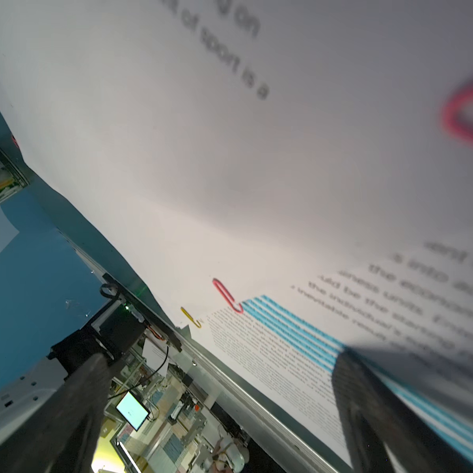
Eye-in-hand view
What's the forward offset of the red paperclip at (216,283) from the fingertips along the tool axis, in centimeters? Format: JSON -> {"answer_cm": 4.5}
